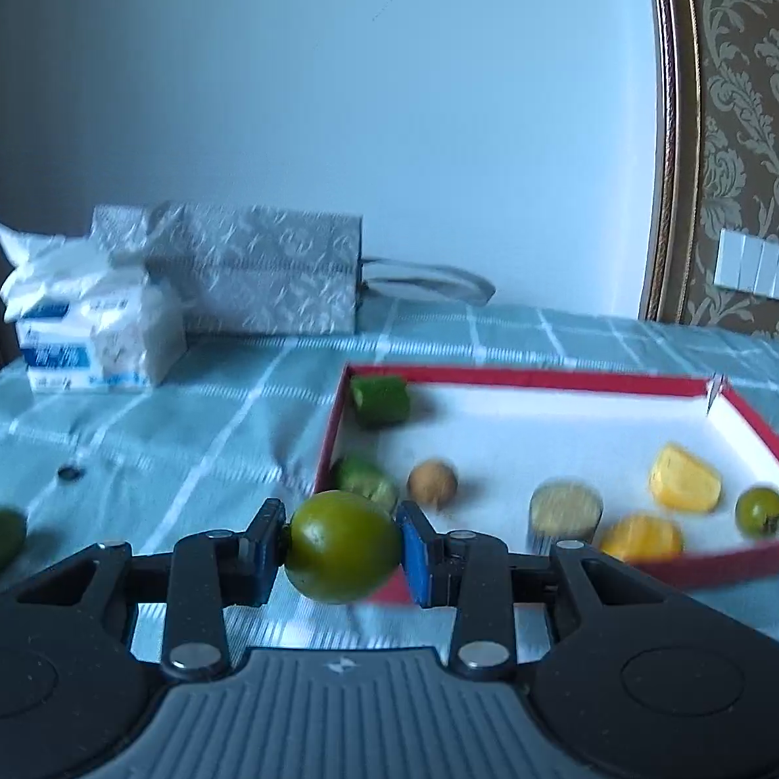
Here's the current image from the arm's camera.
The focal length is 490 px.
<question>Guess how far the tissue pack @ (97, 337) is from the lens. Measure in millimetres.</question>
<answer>about 360 millimetres</answer>
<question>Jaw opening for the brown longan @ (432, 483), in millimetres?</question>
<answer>about 27 millimetres</answer>
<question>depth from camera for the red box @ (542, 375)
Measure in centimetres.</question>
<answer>about 34.6 centimetres</answer>
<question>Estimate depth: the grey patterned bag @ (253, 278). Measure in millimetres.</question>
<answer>about 476 millimetres</answer>
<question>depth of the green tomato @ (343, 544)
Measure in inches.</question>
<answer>about 4.9 inches</answer>
